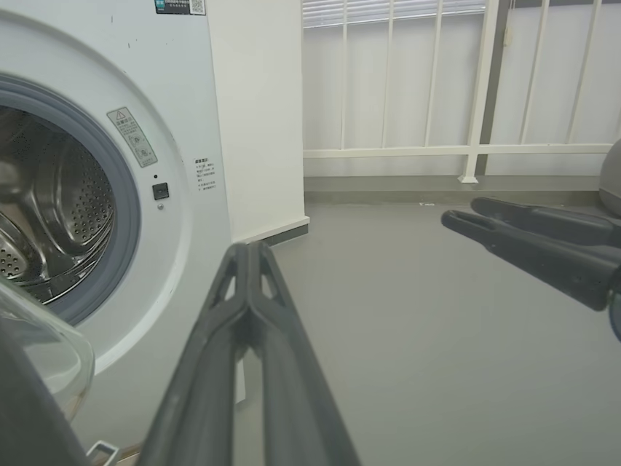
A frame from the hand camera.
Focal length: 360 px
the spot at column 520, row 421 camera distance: 28.4 inches.
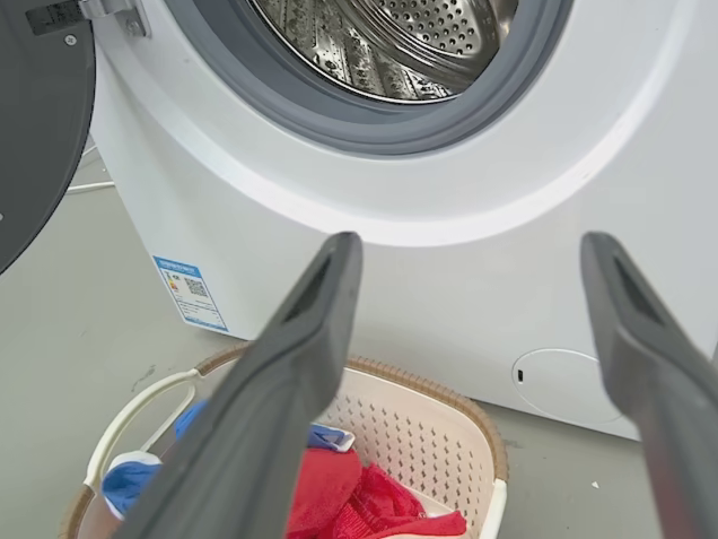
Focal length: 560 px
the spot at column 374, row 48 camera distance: 29.8 inches.
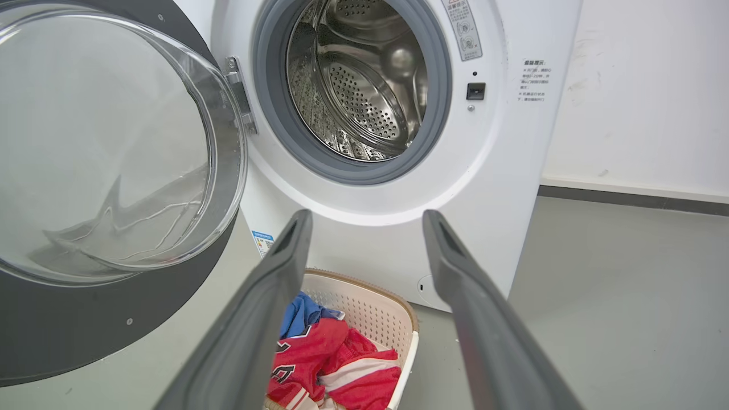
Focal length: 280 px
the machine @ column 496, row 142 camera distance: 14.8 inches.
